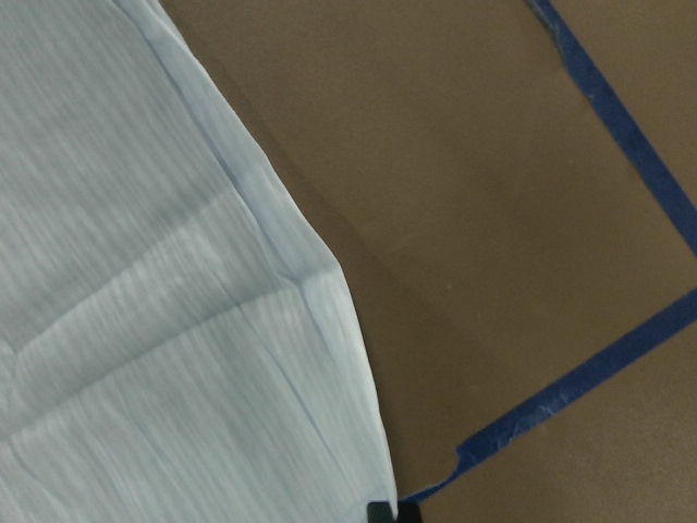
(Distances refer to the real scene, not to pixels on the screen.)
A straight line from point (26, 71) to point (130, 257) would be 86 millimeters long.
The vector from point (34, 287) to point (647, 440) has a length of 241 millimeters.
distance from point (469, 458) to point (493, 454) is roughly 9 millimeters
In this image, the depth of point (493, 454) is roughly 188 millimeters.
